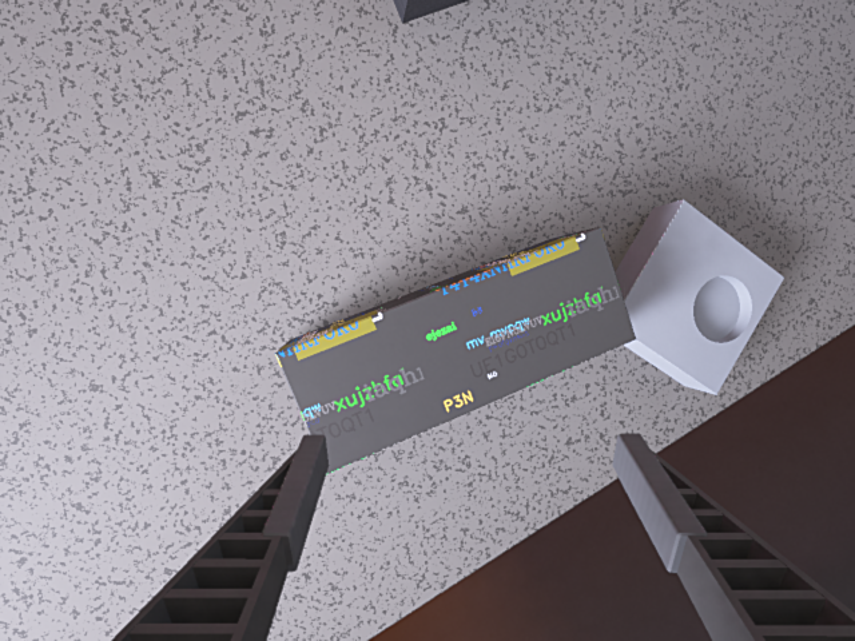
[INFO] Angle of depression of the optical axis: 79°
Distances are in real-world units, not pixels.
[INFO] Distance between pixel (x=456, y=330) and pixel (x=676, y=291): 162 millimetres
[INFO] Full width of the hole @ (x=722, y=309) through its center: 46 millimetres
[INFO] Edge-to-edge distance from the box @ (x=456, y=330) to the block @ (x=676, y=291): 7 millimetres
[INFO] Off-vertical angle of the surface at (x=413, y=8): 0°
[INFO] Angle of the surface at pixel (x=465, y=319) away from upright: 90°
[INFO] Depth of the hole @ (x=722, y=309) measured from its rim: 10 millimetres
